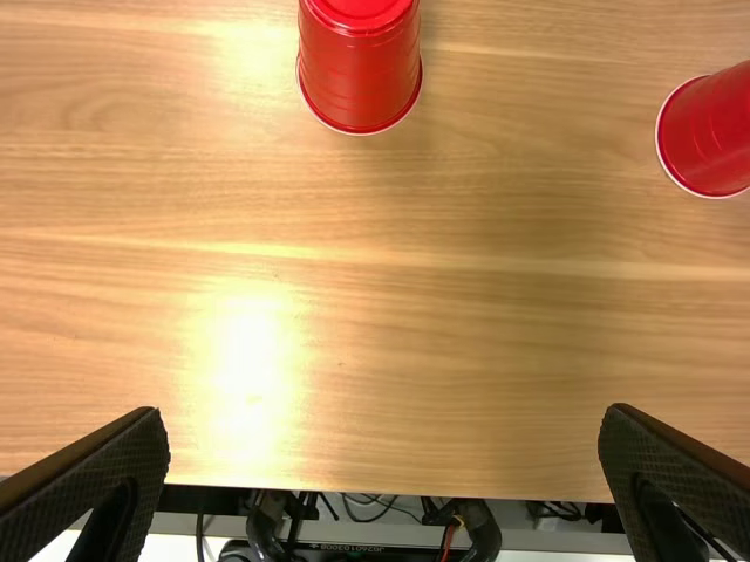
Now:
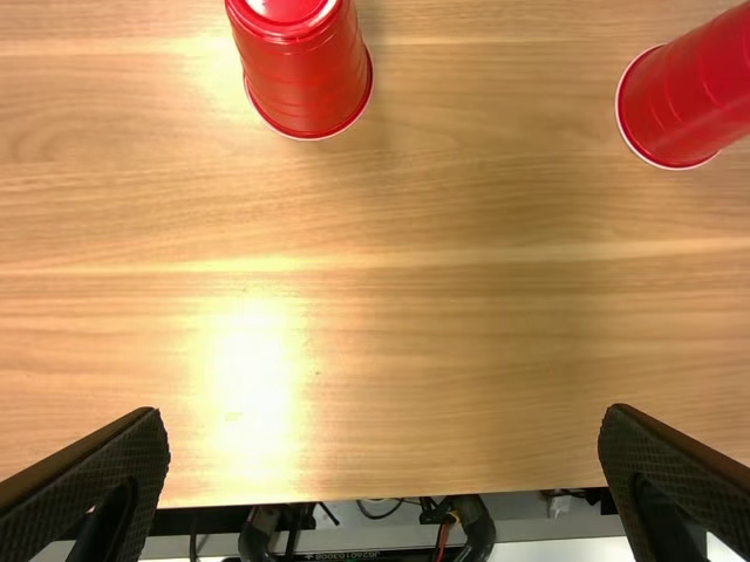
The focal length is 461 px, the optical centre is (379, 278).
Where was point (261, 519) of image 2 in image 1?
[269, 504]
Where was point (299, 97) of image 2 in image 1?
[354, 91]
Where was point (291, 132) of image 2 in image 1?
[337, 125]
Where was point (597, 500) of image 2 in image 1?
[598, 518]
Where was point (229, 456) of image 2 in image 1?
[244, 437]
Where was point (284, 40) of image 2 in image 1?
[349, 33]
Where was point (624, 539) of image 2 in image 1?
[626, 558]
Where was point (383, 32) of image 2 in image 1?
[436, 37]
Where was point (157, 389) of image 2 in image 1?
[181, 365]
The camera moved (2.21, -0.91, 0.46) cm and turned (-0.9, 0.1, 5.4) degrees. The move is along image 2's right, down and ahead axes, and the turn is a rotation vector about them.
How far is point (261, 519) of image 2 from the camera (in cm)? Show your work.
Match in image 1: (269, 504)
Lens distortion: small
Corrected for the turn = (269, 504) rotated by (0.9, -0.1, -5.4) degrees = (290, 504)
Parallax in x = 290 - 261 = 29 px
Pixels from centre = 290 - 379 = -89 px
Depth = (focal length × move right - pixels from centre × move ahead) / parallax = (461 × 2.21 - (-89) × 0.46) / 29 = (1018.81 - (-40.94)) / 29 = 1059.75 / 29 = 36.5 cm
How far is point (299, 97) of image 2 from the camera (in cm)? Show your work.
Match in image 1: (354, 91)
Lens distortion: small
Corrected for the turn = (354, 91) rotated by (0.9, -0.1, -5.4) degrees = (335, 86)
Parallax in x = 335 - 299 = 36 px
Pixels from centre = 335 - 379 = -44 px
Depth = (focal length × move right - pixels from centre × move ahead) / parallax = (461 × 2.21 - (-44) × 0.46) / 36 = (1018.81 - (-20.24)) / 36 = 1039.05 / 36 = 28.9 cm
